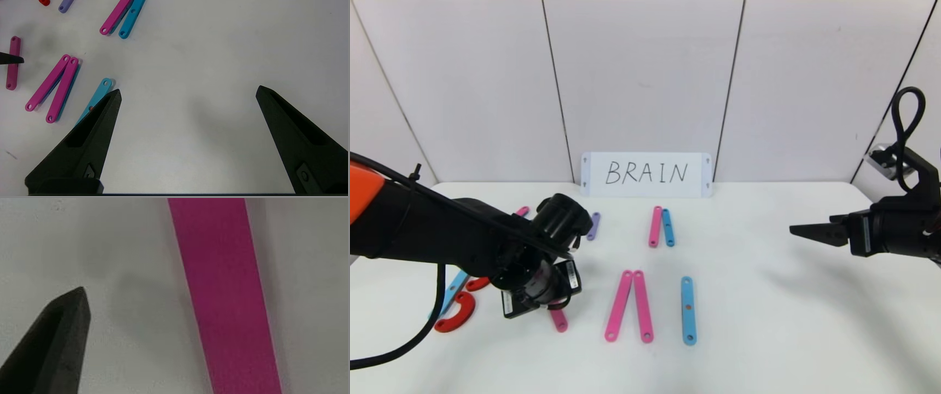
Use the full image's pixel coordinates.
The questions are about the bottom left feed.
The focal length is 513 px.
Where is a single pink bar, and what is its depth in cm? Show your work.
Pixel: (216, 266)
Edge pixels: (184, 271), (256, 256)
Apparent size = √((256 - 184)² + (271 - 256)²) = 74 px
Actual size ≈ 1.8 cm
Depth = focal length × actual size / apparent size = 513 × 1.8 / 74 = 12.5 cm
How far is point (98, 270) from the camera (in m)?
0.13
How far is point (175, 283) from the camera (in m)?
0.14
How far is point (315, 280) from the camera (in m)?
0.14
